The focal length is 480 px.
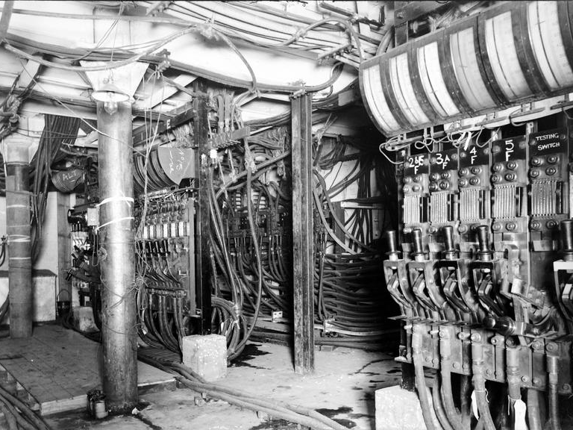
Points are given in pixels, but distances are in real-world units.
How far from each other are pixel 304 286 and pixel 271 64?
2.20 metres

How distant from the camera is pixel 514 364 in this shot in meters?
2.49

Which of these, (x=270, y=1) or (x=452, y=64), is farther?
(x=270, y=1)

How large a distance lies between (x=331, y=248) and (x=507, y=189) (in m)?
4.72

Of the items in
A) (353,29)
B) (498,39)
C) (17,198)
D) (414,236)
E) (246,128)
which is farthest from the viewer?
(17,198)

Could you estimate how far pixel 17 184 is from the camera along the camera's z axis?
691 centimetres

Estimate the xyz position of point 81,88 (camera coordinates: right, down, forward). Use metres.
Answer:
(-2.27, -1.40, 5.25)

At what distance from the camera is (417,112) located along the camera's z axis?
2.97 metres

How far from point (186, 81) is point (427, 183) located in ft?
9.72

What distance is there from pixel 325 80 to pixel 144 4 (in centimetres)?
197

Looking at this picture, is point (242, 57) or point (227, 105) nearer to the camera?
point (242, 57)

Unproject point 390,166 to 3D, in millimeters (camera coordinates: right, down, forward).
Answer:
(1501, -694, 6873)

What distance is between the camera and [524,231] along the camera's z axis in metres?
2.59

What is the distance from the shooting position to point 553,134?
2499 mm

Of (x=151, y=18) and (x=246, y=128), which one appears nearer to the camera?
(x=151, y=18)

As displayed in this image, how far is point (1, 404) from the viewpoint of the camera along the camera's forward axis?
4102mm

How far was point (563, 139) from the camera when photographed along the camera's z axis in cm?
245

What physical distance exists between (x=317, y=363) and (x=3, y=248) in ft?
20.2

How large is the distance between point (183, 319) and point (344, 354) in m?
1.85

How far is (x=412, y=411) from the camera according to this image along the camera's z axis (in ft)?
9.53

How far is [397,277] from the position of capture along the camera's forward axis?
120 inches

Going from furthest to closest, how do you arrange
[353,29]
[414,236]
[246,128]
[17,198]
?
[17,198] > [246,128] > [353,29] > [414,236]

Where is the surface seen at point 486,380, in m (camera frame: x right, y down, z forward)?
(1.17, 0.97, 2.79)
